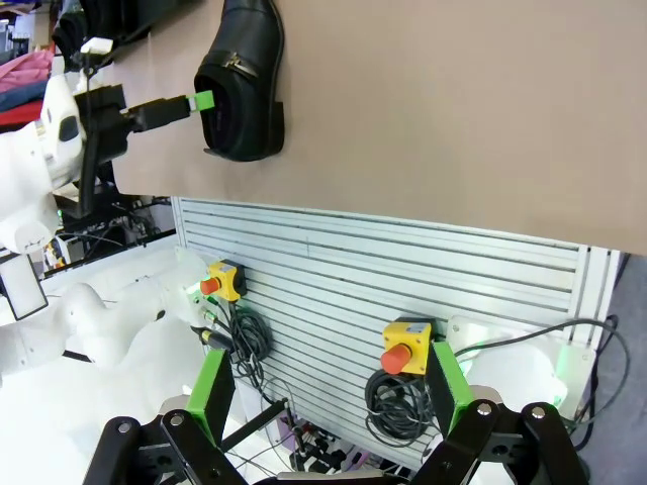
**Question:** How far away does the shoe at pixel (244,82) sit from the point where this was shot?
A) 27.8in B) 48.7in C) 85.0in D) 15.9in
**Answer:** D

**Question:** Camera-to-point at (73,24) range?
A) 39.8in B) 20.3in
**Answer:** B

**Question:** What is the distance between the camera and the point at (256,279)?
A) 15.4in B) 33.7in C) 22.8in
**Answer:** B

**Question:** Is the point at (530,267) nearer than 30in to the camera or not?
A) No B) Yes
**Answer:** B

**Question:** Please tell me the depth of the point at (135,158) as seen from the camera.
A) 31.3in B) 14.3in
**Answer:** A

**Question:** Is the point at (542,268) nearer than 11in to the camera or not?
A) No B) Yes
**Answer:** A

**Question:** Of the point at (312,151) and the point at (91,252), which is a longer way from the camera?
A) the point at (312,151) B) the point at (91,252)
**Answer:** B

